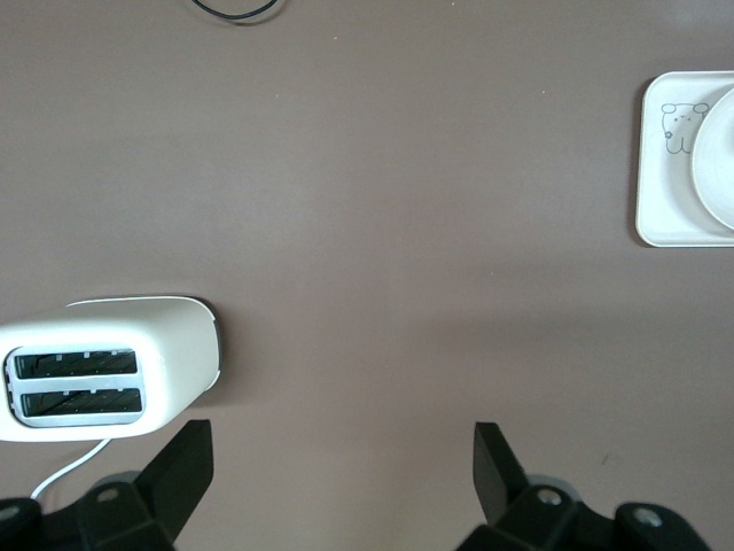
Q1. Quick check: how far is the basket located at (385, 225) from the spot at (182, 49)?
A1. I can't see the basket here.

Q2. the depth at the spot at (360, 405)?
A2. 24.4 inches or so.

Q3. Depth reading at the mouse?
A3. I can't see the mouse here.

